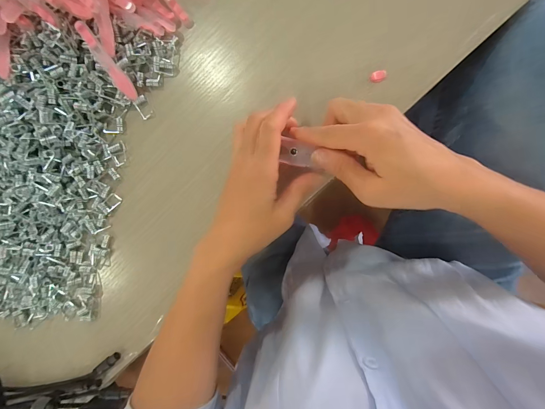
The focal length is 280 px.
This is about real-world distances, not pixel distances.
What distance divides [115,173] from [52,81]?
10.5 centimetres

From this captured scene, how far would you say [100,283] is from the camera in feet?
1.014

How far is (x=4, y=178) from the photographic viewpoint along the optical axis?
0.937 ft

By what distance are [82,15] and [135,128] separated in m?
0.110

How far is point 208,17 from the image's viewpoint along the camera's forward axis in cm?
28.3

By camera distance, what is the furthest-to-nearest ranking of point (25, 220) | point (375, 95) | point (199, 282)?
point (25, 220), point (375, 95), point (199, 282)

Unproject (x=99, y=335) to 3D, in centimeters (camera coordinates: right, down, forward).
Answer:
(-19.5, 14.8, 31.5)

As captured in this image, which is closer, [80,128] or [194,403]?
[194,403]

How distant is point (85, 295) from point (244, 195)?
0.223 metres

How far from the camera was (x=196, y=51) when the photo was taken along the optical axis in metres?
0.284

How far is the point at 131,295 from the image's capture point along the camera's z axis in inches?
12.13

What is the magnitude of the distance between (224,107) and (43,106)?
0.576 ft

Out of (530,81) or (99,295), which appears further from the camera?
(99,295)

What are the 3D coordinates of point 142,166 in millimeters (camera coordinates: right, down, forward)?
(-140, -41, 300)

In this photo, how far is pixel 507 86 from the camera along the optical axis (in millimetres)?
259

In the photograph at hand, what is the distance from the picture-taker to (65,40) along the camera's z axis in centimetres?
27.2

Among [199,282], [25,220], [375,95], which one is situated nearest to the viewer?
[199,282]

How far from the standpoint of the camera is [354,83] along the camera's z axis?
26.6 centimetres

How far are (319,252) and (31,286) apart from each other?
14.19 inches

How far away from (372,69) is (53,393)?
0.482m

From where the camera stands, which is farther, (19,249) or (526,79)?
(19,249)

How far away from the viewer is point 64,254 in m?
0.305

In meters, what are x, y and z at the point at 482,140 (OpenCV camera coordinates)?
(0.213, -0.065, 0.283)
